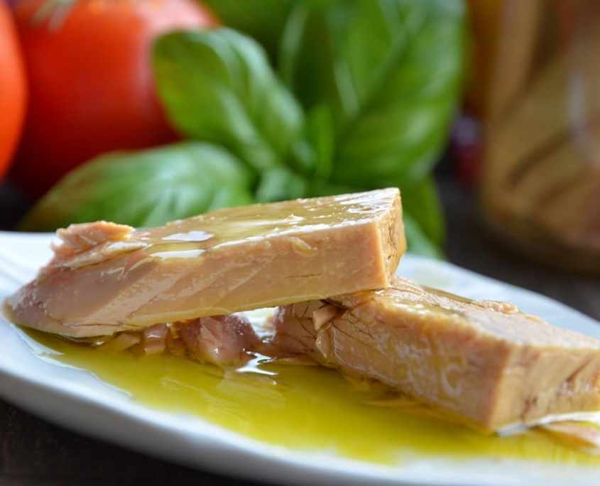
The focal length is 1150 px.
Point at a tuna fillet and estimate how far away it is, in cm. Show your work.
Location: (214, 265)
Edge pixels: (7, 302), (402, 231)
Size in pixels = √((402 − 7)² + (302 − 231)²) = 401 px
True size ≈ 8.0 cm
Depth = focal length × true size ÷ size in pixels = 1150 × 8.0 ÷ 401 = 22.9 cm
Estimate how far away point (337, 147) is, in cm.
35.6
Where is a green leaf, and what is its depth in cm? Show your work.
Location: (145, 187)
Edge pixels: (25, 214), (247, 170)
Size in pixels = √((247 − 25)² + (214 − 170)²) = 226 px
True size ≈ 6.0 cm
Depth = focal length × true size ÷ size in pixels = 1150 × 6.0 ÷ 226 = 30.5 cm
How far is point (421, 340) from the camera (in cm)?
21.6
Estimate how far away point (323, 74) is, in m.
0.367
